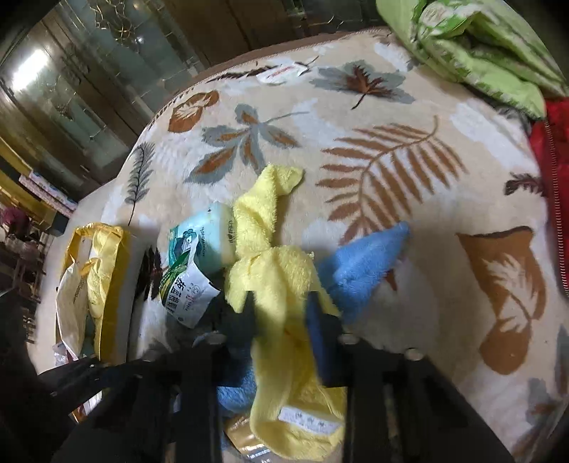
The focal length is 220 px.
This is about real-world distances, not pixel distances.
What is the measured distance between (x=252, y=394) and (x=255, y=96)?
13.97 inches

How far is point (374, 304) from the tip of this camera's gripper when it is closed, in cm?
6.4

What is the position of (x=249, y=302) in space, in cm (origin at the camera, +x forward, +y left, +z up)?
(10.2, 1.6, -2.9)

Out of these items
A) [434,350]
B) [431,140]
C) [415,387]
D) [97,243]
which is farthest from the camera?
[97,243]

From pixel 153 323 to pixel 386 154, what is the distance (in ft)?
0.914

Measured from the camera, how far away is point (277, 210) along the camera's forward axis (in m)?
0.187

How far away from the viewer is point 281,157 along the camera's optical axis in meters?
0.209

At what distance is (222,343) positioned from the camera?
76mm

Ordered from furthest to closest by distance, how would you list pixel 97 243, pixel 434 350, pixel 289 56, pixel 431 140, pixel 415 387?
pixel 289 56 → pixel 97 243 → pixel 431 140 → pixel 434 350 → pixel 415 387

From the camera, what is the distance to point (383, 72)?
8.95 inches

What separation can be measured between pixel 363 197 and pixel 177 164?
0.767ft

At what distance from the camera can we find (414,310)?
0.416 ft

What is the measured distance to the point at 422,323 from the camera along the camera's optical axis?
0.121 metres

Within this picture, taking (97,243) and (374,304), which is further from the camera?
(97,243)

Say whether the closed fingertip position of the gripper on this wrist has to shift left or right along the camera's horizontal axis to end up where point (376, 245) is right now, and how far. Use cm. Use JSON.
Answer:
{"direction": "right", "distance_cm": 5.9}

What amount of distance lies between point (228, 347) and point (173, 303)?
0.092 meters

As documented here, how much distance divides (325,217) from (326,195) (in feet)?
0.068

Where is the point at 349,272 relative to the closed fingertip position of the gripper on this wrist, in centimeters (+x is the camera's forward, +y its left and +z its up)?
(0.3, -4.1, 1.7)

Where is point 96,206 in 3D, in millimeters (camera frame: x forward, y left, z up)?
(1313, 1528, 290)

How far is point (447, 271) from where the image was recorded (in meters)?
0.128

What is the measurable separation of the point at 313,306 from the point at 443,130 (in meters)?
0.226

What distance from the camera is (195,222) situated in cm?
17.6

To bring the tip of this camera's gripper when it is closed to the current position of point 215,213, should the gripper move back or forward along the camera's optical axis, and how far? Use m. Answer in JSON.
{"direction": "forward", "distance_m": 0.037}

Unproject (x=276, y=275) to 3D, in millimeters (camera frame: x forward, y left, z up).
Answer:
(113, 3, -17)

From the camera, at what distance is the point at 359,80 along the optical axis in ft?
0.770

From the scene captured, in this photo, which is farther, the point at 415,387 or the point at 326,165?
the point at 326,165

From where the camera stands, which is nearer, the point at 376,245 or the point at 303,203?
the point at 376,245
